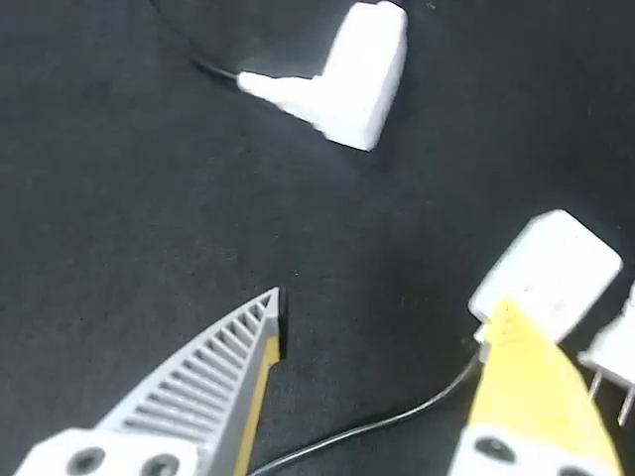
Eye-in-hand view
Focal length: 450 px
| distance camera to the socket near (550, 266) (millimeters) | 161 |
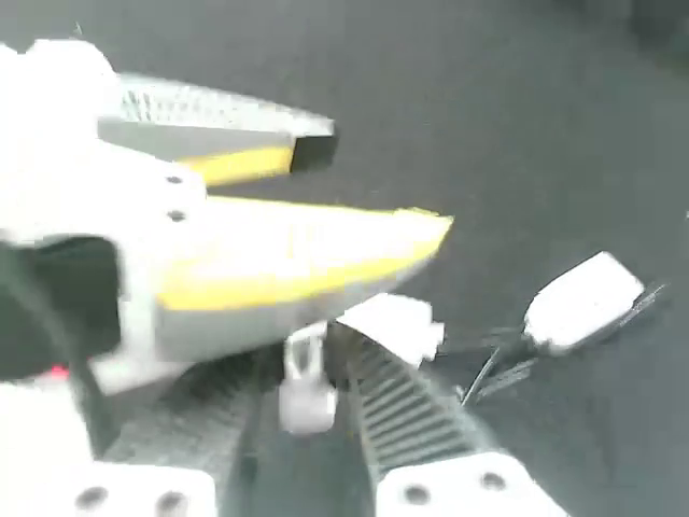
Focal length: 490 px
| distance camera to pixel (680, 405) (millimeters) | 246 |
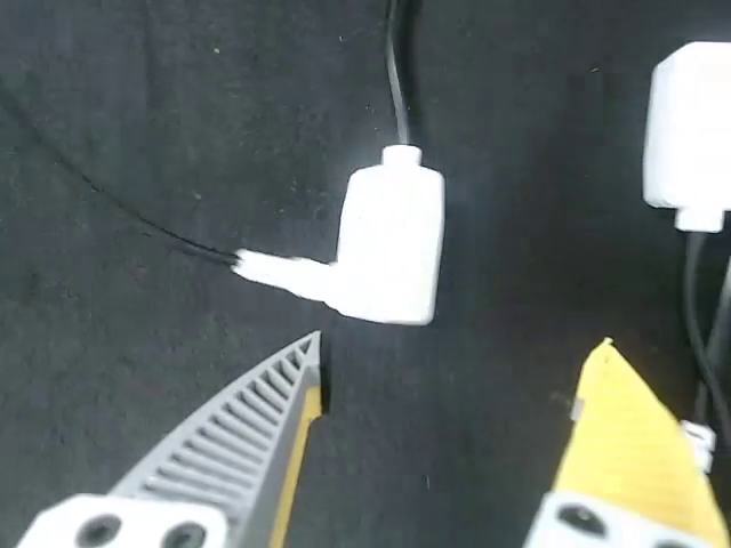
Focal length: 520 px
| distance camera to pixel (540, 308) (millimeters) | 183 |
